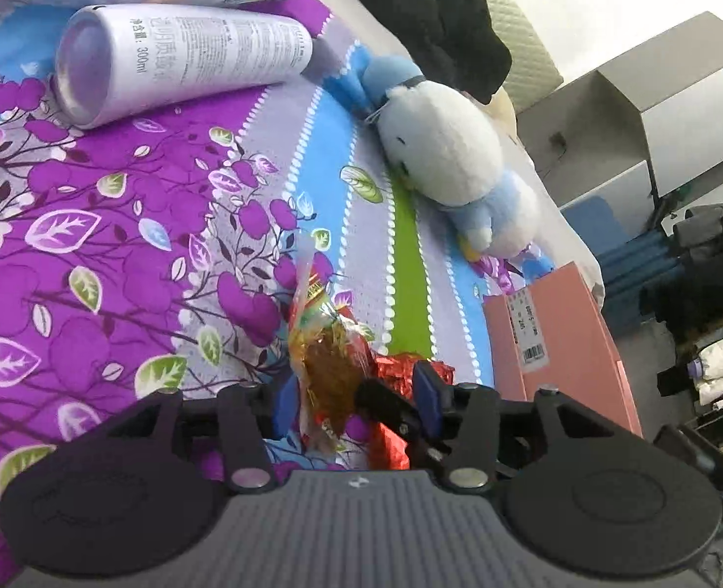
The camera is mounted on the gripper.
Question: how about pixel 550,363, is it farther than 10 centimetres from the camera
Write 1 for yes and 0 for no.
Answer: 1

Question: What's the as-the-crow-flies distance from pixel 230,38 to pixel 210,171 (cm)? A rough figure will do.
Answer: 8

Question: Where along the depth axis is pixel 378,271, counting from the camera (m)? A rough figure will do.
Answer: 0.26

